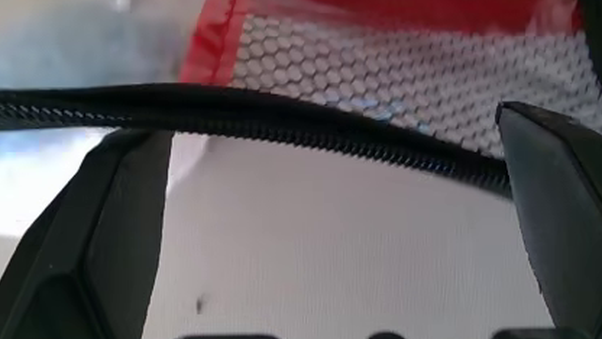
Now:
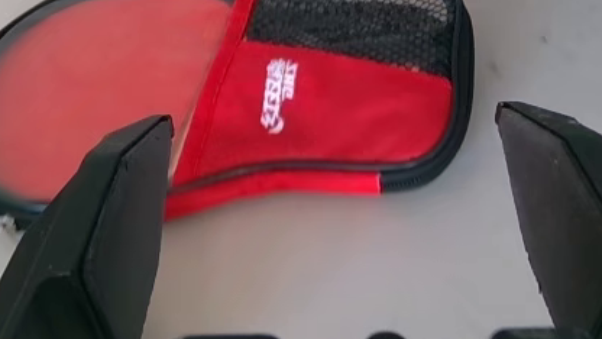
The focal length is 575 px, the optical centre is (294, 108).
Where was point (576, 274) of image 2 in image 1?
on the gripper
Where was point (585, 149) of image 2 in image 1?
on the gripper
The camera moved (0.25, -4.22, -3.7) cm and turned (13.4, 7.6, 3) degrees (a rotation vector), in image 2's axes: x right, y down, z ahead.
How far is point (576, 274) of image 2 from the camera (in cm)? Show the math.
Match in image 1: it moves with the camera, so can't triangulate
Depth ≈ 8.8 cm
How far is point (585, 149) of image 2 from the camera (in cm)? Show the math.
Match in image 1: it moves with the camera, so can't triangulate
Depth ≈ 9.5 cm
